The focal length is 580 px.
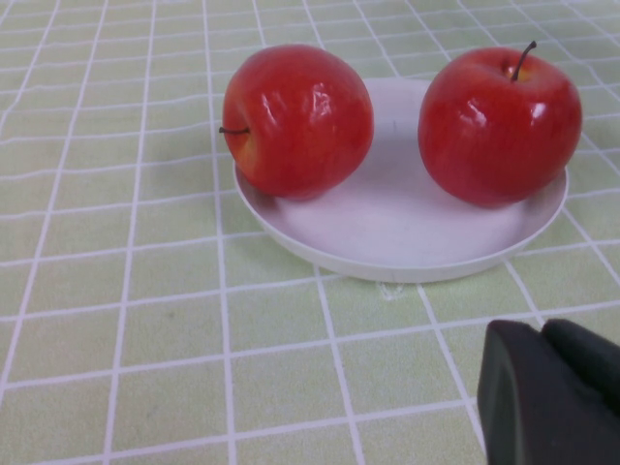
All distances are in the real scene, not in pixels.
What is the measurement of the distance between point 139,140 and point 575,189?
0.900ft

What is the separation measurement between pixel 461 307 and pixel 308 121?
11.5 cm

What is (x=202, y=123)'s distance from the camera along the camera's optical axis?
40.6cm

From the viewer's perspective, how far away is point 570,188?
343 millimetres

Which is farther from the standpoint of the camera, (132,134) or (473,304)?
(132,134)

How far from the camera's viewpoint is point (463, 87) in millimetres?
286

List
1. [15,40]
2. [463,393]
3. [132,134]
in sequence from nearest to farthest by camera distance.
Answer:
[463,393], [132,134], [15,40]

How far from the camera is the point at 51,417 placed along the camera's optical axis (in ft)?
0.796

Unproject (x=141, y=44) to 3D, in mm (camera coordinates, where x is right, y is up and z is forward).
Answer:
(-139, 167, 501)

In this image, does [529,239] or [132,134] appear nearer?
[529,239]

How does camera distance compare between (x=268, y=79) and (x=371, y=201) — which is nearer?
(x=268, y=79)

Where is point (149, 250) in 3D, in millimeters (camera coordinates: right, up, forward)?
(-84, -5, 313)

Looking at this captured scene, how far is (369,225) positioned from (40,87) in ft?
0.956

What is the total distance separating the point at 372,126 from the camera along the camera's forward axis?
0.315 m

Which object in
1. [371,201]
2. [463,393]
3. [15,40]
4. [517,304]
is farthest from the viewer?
[15,40]

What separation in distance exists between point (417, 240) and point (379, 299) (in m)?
0.045

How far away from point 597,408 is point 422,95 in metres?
0.346

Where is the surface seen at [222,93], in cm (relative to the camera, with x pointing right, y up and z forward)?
(-6.2, 10.9, 43.4)

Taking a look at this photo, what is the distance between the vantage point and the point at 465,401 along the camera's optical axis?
0.791ft

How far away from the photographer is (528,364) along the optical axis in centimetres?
9.2

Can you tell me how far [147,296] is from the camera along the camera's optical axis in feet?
0.947

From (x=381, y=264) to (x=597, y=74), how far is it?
0.911 feet

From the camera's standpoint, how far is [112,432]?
0.776 ft
